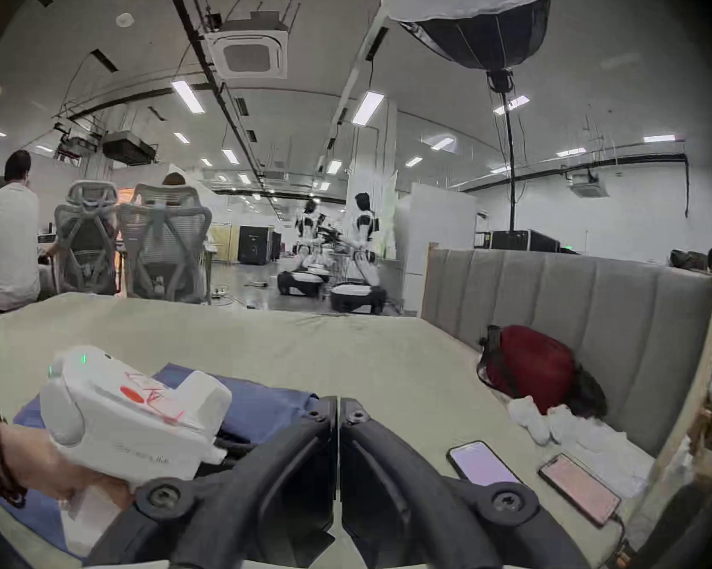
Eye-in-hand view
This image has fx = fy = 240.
| measured distance the surface at <430, 103> to the surface at <282, 280> | 566 cm |
| measured distance the surface at <212, 302> to the surface at <323, 286> | 171 cm |
| measured distance the surface at <299, 150> to the surface at <532, 244> | 714 cm |
| measured depth of the surface at <299, 150> | 713 cm |
| viewer distance to the surface at <430, 103> | 495 cm |
| the surface at <323, 286> range from camera | 384 cm |
